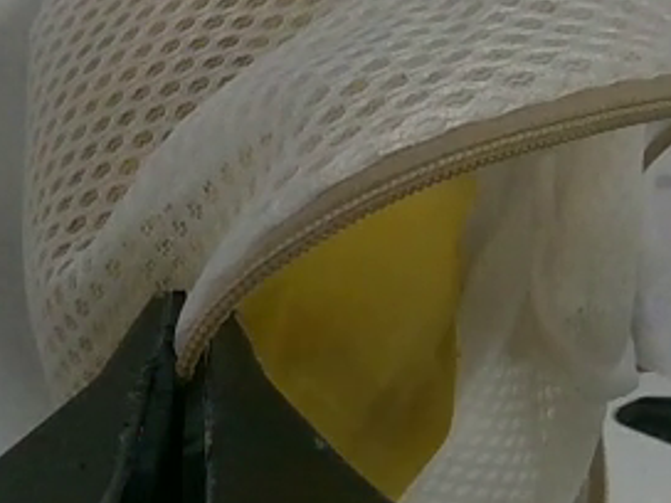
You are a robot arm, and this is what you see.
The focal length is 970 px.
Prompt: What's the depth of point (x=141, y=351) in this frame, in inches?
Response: ~4.6 inches

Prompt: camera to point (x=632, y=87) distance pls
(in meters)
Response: ~0.126 meters

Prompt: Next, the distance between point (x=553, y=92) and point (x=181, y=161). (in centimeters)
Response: ~5.4 centimeters

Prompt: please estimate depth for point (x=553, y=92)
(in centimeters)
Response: ~12.1 centimeters

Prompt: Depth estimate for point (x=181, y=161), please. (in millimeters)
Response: ~140 millimeters

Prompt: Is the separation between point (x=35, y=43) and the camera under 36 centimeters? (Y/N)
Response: Y

